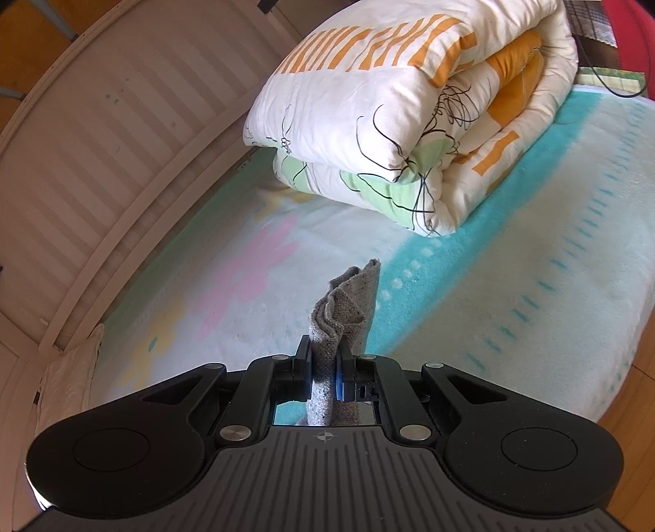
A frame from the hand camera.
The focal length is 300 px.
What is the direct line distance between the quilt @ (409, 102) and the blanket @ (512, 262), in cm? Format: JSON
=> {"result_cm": 19}
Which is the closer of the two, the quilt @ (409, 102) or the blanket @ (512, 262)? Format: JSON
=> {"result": "quilt"}
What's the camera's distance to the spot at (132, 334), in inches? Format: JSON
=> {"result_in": 36}
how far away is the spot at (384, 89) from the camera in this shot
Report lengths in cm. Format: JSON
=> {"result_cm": 25}
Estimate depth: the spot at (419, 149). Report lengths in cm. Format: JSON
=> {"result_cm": 27}
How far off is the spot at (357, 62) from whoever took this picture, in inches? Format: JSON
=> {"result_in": 11}
